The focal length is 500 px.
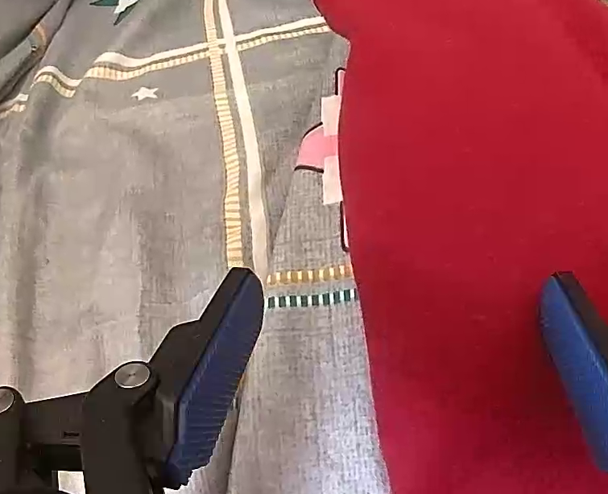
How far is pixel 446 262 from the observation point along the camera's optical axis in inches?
5.41

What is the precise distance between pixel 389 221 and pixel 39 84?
9.64 inches

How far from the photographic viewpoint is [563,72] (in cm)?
14.8

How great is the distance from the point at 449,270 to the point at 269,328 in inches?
2.95

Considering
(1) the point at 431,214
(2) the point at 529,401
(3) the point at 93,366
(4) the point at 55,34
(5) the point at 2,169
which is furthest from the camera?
(4) the point at 55,34

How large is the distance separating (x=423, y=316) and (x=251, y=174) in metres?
0.118

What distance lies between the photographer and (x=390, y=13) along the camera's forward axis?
16.6 centimetres

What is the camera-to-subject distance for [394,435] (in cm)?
12.9

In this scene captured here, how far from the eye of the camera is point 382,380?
13.3cm

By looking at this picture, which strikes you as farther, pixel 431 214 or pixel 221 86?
pixel 221 86

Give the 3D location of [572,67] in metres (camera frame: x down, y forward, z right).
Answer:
(-0.062, 0.149, 0.094)

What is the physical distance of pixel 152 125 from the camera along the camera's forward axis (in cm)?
24.7

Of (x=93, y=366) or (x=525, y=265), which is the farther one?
(x=93, y=366)

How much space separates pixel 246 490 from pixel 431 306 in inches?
3.54

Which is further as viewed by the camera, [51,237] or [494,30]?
[51,237]

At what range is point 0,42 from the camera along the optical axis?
29.5 cm

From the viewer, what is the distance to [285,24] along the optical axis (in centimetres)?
29.1

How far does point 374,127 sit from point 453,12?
0.059m

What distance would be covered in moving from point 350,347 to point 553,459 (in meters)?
0.083

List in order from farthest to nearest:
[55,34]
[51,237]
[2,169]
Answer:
1. [55,34]
2. [2,169]
3. [51,237]

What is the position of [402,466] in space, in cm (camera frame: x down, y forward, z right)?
(6.1, 12.5, 2.4)

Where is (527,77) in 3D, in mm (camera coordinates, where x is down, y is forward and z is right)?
(-56, 148, 75)

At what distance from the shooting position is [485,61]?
152 millimetres
